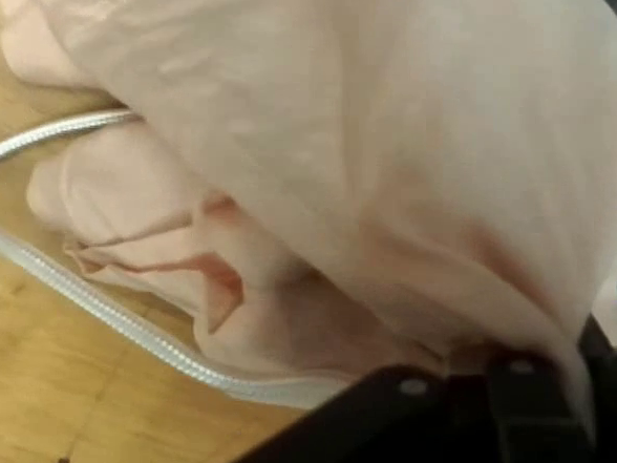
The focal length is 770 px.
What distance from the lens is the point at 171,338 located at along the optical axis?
0.344 metres

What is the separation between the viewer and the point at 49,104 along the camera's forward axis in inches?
12.53

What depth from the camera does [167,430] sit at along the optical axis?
361 millimetres

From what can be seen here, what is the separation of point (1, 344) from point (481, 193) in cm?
25.1

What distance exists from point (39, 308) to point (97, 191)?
0.069 m

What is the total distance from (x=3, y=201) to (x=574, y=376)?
0.837 feet

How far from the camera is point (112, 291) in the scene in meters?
0.336

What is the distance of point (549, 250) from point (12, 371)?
0.863ft

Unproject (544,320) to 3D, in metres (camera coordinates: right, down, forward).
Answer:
(0.043, 0.016, 0.138)

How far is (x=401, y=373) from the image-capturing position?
0.396 ft

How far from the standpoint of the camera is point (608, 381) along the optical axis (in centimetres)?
12.2

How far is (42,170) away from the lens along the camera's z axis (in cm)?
30.8

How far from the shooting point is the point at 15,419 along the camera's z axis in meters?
0.344

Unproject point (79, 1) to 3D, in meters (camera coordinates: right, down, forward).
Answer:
(-0.080, -0.081, 0.282)

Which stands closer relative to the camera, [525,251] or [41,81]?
[525,251]

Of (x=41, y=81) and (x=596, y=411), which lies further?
(x=41, y=81)

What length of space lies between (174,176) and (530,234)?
174 mm

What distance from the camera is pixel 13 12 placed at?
0.995ft

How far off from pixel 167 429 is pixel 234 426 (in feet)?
0.100

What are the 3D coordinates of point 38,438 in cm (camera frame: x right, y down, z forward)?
(-11.5, 8.9, 34.8)
